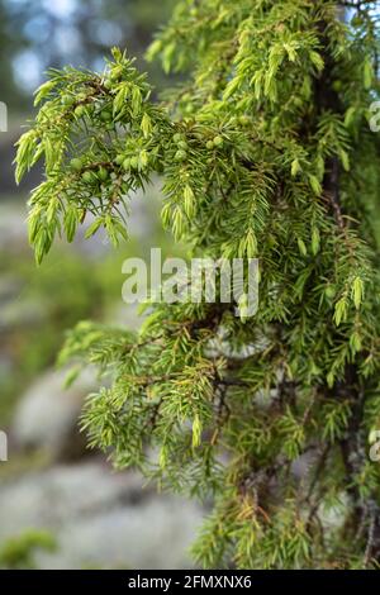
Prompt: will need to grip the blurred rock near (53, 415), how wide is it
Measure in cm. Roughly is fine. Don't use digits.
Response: Twenty-four centimetres

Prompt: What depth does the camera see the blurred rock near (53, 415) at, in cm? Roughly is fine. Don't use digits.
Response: Two hundred fifty-three centimetres

